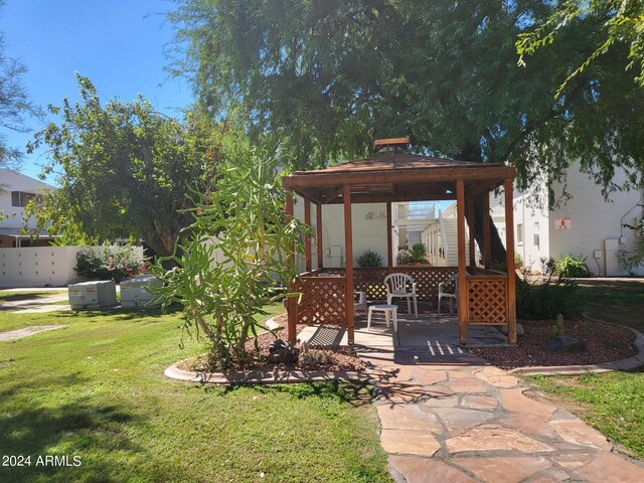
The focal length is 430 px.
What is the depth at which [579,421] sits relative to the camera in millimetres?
3787

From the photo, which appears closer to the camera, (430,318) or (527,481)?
(527,481)

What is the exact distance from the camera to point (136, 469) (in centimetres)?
313

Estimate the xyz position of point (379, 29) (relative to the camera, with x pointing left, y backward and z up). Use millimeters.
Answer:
(-1328, -9883, 4861)

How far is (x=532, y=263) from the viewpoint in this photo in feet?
62.4

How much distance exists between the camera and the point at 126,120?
46.8 ft

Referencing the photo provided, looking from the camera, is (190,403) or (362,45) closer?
(190,403)

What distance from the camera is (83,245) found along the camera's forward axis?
2181cm

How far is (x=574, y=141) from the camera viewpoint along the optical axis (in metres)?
11.4

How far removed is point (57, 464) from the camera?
10.6 ft

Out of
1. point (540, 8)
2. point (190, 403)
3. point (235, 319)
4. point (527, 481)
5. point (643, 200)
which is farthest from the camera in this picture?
point (643, 200)

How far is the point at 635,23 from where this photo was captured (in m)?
3.85

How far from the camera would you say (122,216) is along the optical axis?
13492mm

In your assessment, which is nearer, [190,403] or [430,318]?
[190,403]

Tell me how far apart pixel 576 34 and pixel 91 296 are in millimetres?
14042

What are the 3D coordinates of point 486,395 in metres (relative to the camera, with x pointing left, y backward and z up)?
(-1.71, -4.48, -1.61)

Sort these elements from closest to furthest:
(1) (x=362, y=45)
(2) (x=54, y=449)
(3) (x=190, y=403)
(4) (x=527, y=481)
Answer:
(4) (x=527, y=481), (2) (x=54, y=449), (3) (x=190, y=403), (1) (x=362, y=45)

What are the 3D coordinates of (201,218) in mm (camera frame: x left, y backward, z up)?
(1588, -5688, 299)

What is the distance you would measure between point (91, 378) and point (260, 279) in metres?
2.45

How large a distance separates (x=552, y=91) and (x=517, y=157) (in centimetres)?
388

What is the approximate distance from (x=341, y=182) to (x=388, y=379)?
9.62 feet

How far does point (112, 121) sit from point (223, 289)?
11.0 m

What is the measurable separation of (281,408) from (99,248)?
68.9ft
